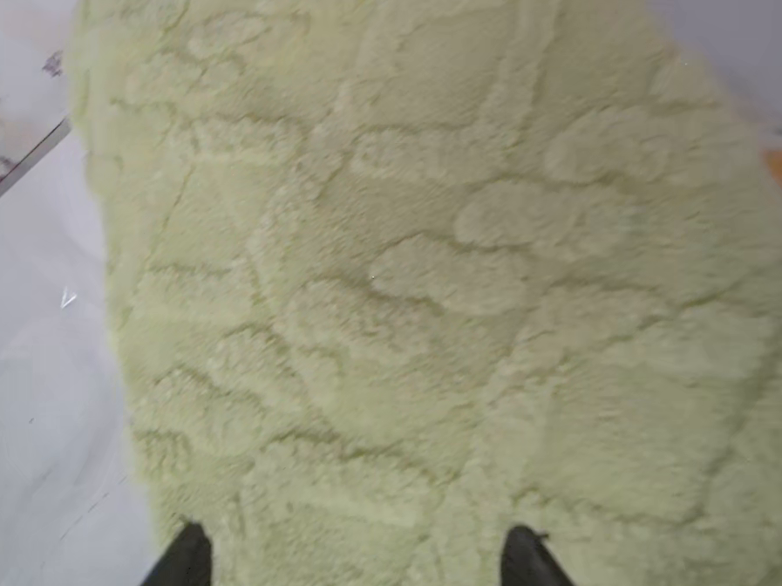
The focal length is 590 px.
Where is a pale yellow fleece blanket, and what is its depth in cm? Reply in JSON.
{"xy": [475, 301], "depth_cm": 19.3}
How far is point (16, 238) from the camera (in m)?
0.576
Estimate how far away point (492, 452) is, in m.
0.178
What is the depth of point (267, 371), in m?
0.221
